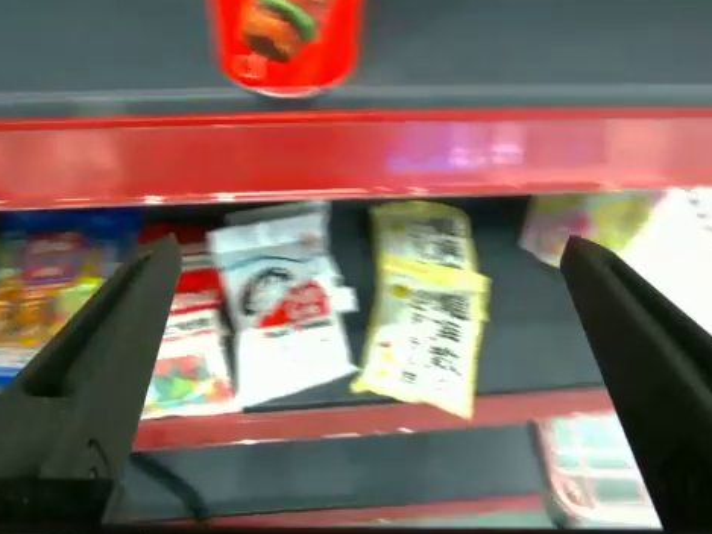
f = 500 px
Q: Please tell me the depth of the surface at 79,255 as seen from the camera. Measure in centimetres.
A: 61.8 centimetres
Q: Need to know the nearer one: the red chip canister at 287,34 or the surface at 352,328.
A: the red chip canister at 287,34
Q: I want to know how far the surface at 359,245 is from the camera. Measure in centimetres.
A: 70.4 centimetres
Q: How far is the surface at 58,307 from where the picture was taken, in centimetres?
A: 58.0 centimetres
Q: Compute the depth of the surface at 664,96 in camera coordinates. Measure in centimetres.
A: 24.4 centimetres
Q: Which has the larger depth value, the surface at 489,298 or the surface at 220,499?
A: the surface at 220,499
